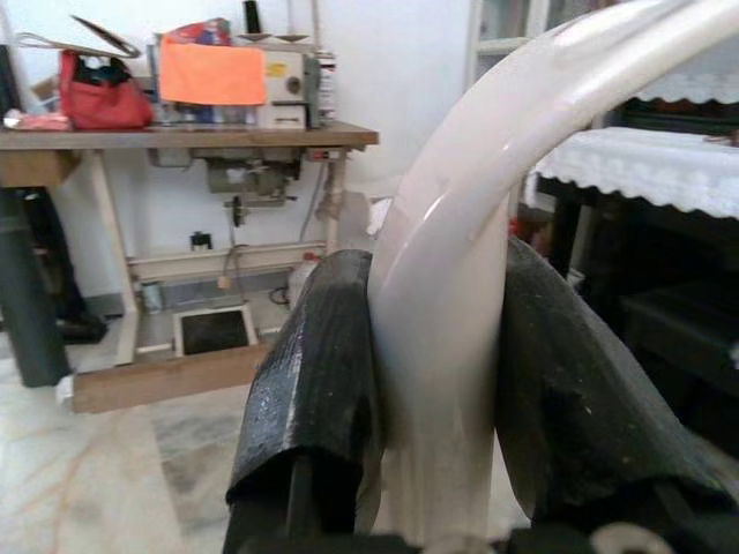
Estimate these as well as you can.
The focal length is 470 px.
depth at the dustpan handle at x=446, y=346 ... 2.6 inches
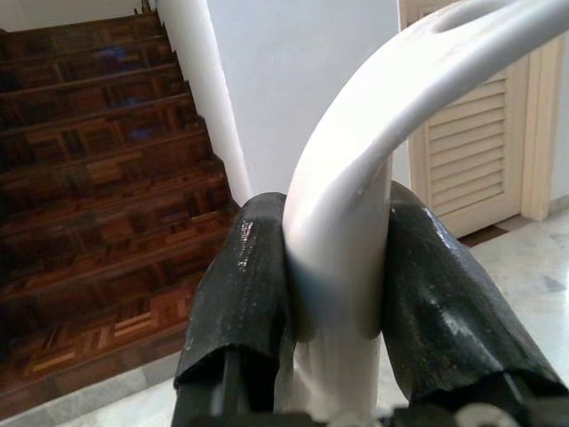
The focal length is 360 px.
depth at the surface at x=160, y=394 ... 42.5 inches
